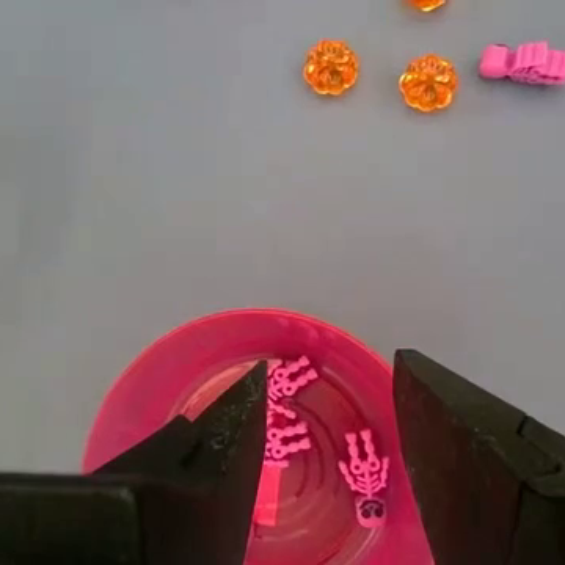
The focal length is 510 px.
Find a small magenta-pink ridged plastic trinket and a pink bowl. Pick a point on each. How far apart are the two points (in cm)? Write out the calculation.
Small magenta-pink ridged plastic trinket: at (534, 65), depth ~ 20.3 cm
Pink bowl: at (192, 363), depth ~ 19.4 cm
Gap in the image plane ~ 18.0 cm
Depth gap = 20.3 - 19.4 = 0.9 cm
Straight-line distance = sqrt(gap in the image plane**2 + depth gap**2) = sqrt(18.0**2 + 0.9**2) = 18.0 cm
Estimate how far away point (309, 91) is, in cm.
22.7
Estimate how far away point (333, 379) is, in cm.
19.8
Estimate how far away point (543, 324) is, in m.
0.203
